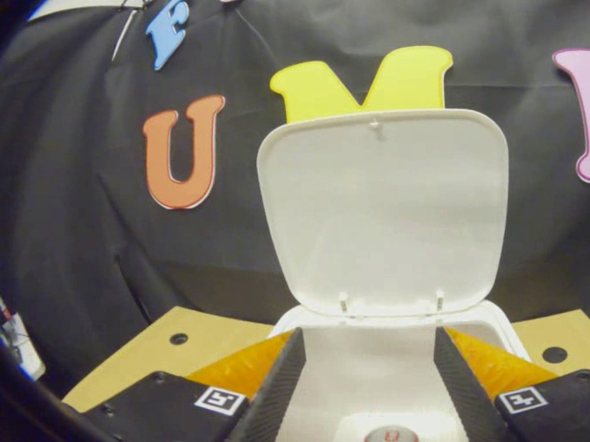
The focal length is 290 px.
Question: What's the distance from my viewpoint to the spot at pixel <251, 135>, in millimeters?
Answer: Approximately 560 mm

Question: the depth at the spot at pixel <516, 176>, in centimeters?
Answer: Approximately 35.5 cm

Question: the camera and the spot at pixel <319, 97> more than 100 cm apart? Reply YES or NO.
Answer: NO

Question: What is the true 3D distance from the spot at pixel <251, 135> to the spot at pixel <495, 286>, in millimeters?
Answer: Approximately 612 mm

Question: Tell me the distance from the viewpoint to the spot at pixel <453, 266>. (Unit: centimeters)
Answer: Approximately 20.9 cm

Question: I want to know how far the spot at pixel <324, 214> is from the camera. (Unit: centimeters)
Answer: Approximately 22.3 cm

